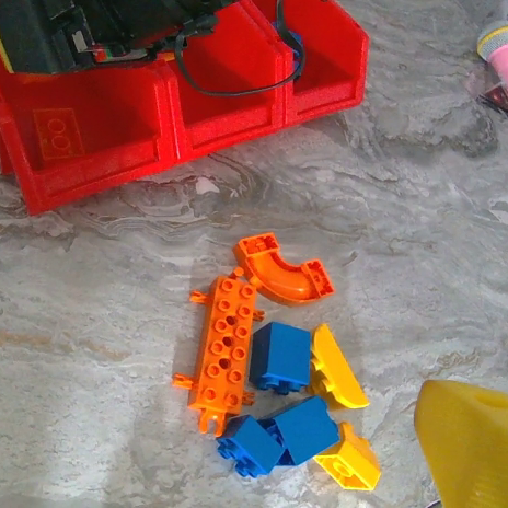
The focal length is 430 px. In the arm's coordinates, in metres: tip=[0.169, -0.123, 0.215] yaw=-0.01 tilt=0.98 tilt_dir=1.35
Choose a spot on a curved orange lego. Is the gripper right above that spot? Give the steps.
Curved orange lego: at (288, 284)
Spot straight below the gripper: (100, 453)
Offset right in the image ≈ 0.137 m
Offset up in the image ≈ 0.126 m
Image right, in the arm's axes = (cos(yaw), sin(yaw)) = (cos(-0.01), sin(-0.01)) = (1.000, -0.010)
Image up, in the arm's axes = (-sin(yaw), cos(yaw)) = (0.010, 1.000)
Move = offset right · image right + offset up · image up = 0.137 · (1.000, -0.010) + 0.126 · (0.010, 1.000) = (0.138, 0.125) m
New position = tip + move = (0.169, -0.123) + (0.138, 0.125) = (0.307, 0.002) m
Distance to move = √(0.138² + 0.125²) = 0.186 m
Lined up (within 0.02 m)? 0.186 ≥ 0.02, so no
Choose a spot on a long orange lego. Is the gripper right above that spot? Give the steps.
Long orange lego: at (217, 387)
Spot straight below the gripper: (100, 453)
Offset right in the image ≈ 0.071 m
Offset up in the image ≈ 0.041 m
Image right, in the arm's axes = (cos(yaw), sin(yaw)) = (cos(-0.01), sin(-0.01)) = (1.000, -0.010)
Image up, in the arm's axes = (-sin(yaw), cos(yaw)) = (0.010, 1.000)
Move = offset right · image right + offset up · image up = 0.071 · (1.000, -0.010) + 0.041 · (0.010, 1.000) = (0.071, 0.040) m
New position = tip + move = (0.169, -0.123) + (0.071, 0.040) = (0.240, -0.083) m
Distance to move = √(0.071² + 0.040²) = 0.081 m
Lined up (within 0.02 m)? 0.081 ≥ 0.02, so no
